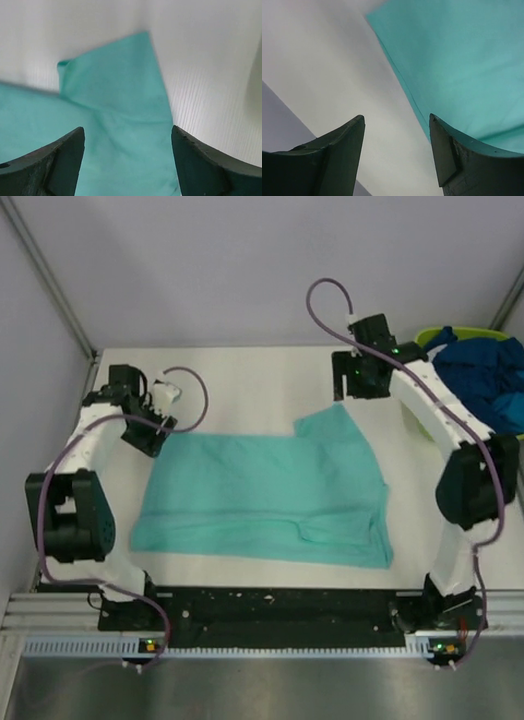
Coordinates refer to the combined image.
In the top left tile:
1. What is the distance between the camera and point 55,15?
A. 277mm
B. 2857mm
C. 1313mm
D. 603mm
A.
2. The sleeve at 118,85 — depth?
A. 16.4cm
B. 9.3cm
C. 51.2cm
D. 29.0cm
D.
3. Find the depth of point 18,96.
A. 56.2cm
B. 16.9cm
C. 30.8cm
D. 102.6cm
C.
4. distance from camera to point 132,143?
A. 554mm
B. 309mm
B.
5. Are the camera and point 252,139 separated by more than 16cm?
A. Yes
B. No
A.
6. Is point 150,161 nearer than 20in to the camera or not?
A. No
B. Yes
B.
